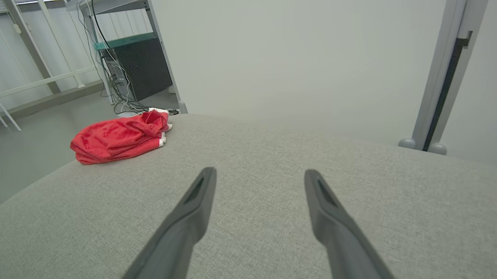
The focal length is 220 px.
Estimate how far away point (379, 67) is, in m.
0.553
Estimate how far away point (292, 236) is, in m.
0.226
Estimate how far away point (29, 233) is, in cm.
28.4
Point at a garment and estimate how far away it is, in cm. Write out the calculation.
Position in the image: (119, 135)
Endpoints: (120, 117), (133, 157)
Size in pixels = √((133 - 120)² + (157 - 117)²) = 42 px
True size ≈ 8.1 cm
Distance = focal length · true size / size in pixels = 220 · 8.1 / 42 = 42.4 cm
